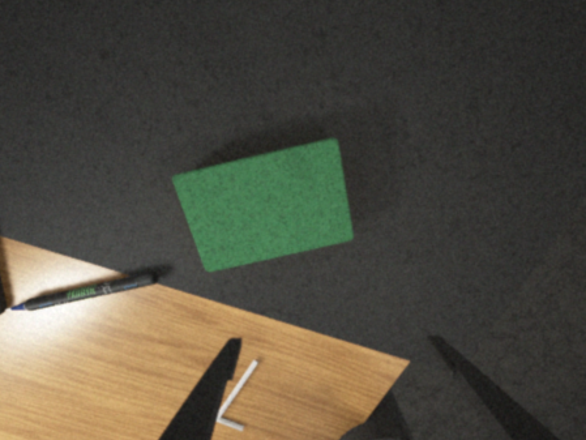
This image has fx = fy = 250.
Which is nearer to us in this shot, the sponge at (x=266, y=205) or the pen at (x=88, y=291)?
Should be the sponge.
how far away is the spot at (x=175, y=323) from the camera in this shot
Looks like 22.2 centimetres.
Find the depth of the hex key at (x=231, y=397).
Close to 24.0 centimetres.
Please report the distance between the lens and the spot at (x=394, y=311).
Looks like 22.5 centimetres.
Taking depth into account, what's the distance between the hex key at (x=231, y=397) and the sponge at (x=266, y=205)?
Around 19.8 centimetres, point to point.
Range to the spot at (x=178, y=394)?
The spot at (x=178, y=394) sits about 24.3 centimetres away.
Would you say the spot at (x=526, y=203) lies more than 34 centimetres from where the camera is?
No.
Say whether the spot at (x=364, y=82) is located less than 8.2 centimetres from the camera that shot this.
No.
